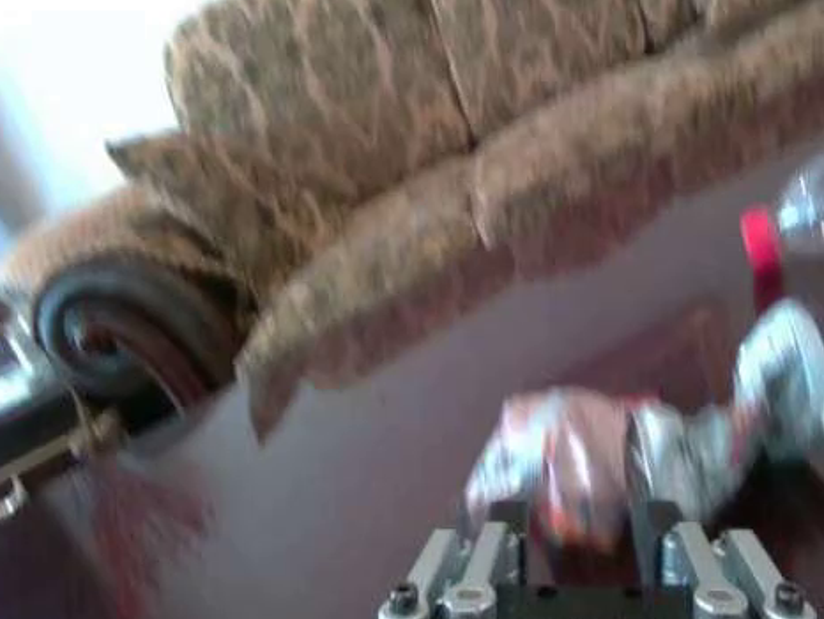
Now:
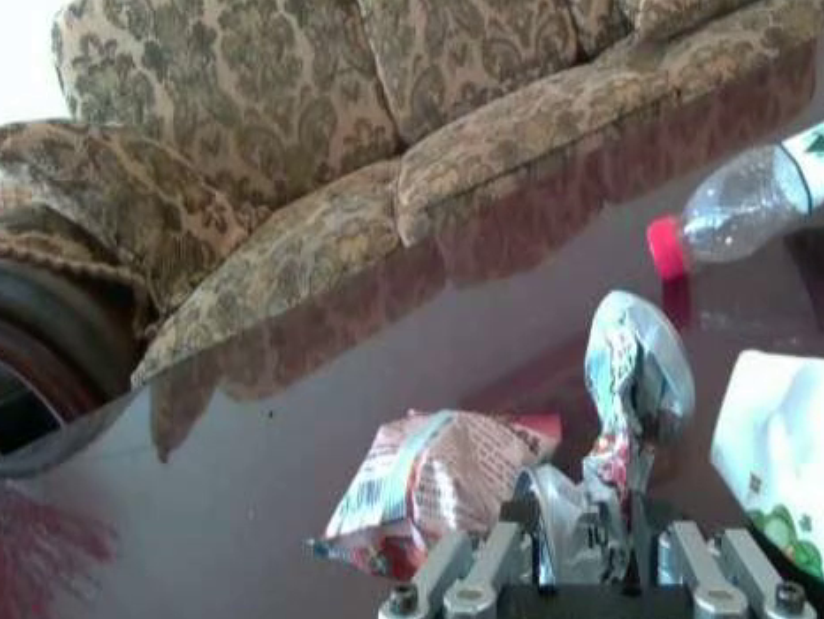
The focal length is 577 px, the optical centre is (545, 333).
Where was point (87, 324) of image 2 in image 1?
[199, 317]
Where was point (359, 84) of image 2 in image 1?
[435, 86]
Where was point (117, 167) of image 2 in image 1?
[223, 173]
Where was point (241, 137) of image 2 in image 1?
[327, 141]
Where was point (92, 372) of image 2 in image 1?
[203, 360]
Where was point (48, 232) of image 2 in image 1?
[167, 234]
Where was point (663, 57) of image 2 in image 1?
[737, 49]
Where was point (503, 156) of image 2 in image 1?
[578, 153]
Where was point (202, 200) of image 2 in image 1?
[293, 201]
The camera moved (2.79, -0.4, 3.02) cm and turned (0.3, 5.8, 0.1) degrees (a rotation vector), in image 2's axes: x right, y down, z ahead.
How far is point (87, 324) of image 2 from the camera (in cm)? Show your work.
In image 1: (199, 317)
Lens distortion: small
Without the rotation = (199, 317) rotated by (-0.3, -5.8, -0.1) degrees = (114, 320)
Parallax in x = 114 - 87 = 27 px
Pixels from centre = 114 - 545 = -431 px
Depth = (focal length × move right - pixels from centre × move ahead) / parallax = (577 × 2.79 - (-431) × 3.02) / 27 = (1609.83 - (-1301.62)) / 27 = 2911.45 / 27 = 107.8 cm
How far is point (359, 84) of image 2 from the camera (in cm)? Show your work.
In image 1: (435, 86)
Lens distortion: small, but non-square pixels can throw off triangulation
Depth by eye ≈ 154.2 cm
